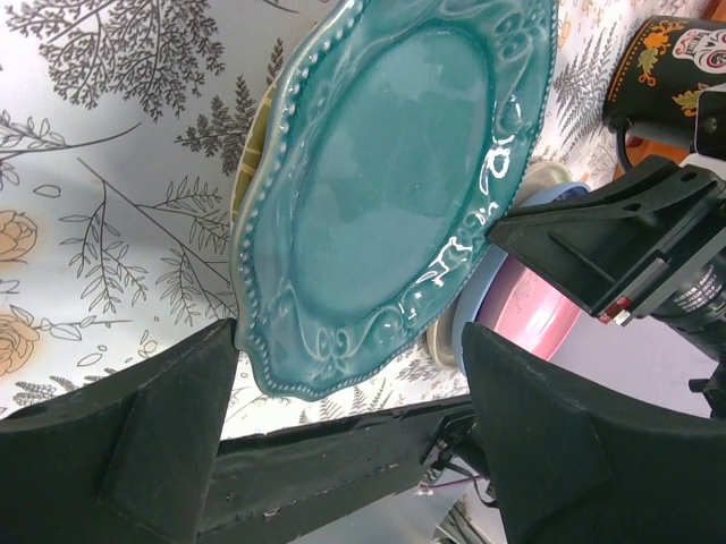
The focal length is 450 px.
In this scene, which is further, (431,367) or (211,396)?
(431,367)

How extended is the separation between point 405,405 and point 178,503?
37.4 centimetres

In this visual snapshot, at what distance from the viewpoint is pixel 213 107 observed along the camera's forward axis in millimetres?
160

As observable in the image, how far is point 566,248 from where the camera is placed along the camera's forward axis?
0.868 feet

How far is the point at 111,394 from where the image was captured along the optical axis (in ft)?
0.27

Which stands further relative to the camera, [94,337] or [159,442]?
[94,337]

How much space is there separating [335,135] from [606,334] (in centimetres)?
77.5

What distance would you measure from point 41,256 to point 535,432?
15.4 centimetres

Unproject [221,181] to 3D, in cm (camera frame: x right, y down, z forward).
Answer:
(-5.3, -3.8, 17.7)

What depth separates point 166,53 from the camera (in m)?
0.14

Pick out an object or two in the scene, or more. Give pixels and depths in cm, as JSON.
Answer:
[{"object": "teal plate", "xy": [397, 193], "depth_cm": 20.8}]

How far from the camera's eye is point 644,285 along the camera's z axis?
0.844ft

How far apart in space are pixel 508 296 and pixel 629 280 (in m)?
0.09

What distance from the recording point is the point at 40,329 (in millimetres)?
154

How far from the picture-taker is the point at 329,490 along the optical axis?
398 mm

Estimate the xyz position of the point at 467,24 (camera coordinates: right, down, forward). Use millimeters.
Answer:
(44, -97, 169)

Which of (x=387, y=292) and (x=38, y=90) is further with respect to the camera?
(x=387, y=292)

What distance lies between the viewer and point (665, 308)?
0.910ft
